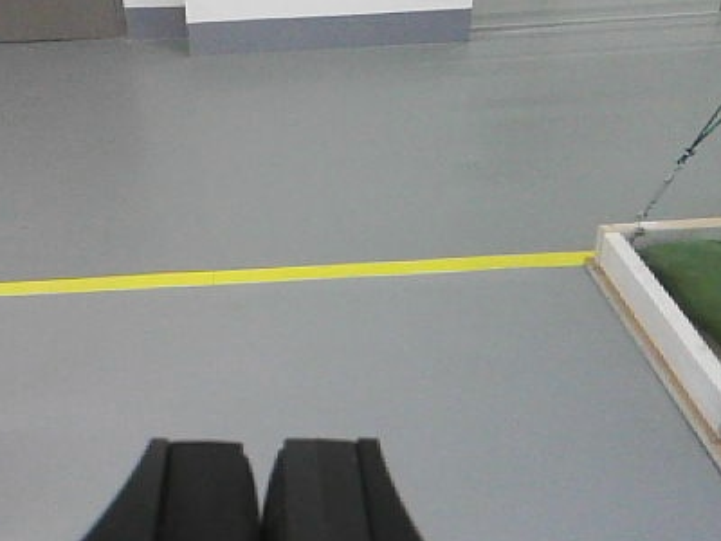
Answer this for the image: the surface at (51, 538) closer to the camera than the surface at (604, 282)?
yep

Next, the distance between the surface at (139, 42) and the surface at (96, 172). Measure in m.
1.07m

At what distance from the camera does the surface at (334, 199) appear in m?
2.11m

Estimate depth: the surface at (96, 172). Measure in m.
2.25m

